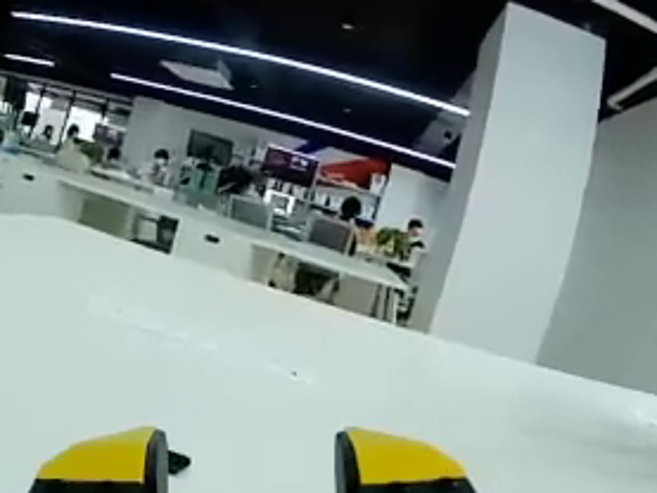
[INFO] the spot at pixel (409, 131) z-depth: 14.8 ft
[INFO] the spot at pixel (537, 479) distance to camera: 1.4 ft
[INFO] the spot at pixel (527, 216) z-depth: 9.6 ft
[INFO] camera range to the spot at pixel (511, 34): 9.7 ft
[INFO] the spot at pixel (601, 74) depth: 9.8 ft
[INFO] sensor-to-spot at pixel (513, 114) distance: 9.7 ft
